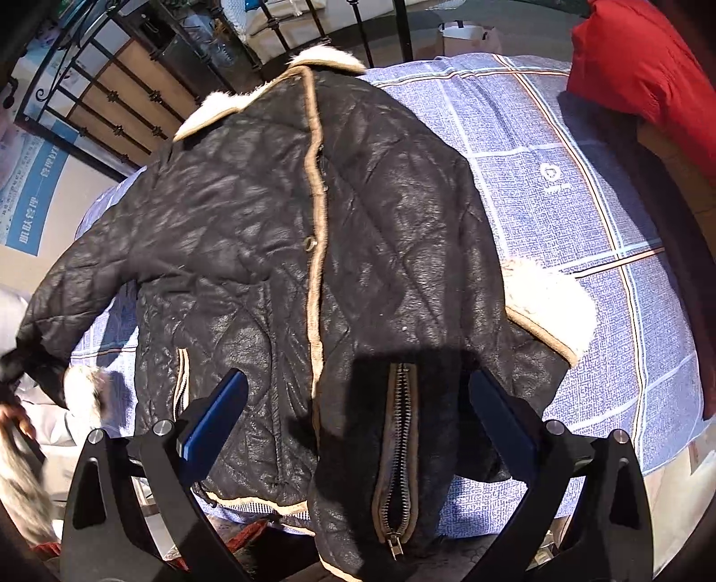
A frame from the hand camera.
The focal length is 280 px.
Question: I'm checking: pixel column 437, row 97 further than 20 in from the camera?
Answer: No

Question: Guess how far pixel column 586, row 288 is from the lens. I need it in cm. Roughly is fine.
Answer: 23 cm

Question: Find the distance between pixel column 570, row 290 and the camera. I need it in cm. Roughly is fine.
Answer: 18 cm

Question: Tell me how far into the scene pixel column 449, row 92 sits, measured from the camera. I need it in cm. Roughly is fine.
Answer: 32 cm

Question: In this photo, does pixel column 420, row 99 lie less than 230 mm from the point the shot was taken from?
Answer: No

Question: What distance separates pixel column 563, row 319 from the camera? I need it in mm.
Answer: 178 mm

